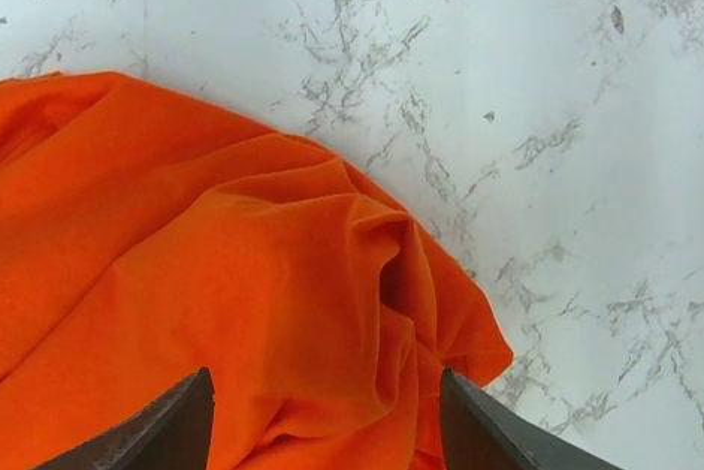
Would the tool's pointing direction hit within 5cm of the orange cloth at (76, 243)?
Nope.

Project the fingertip-to-orange cloth at (76, 243) vector onto the approach axis: how long is it? Tell me briefly.
Approximately 10.8cm.

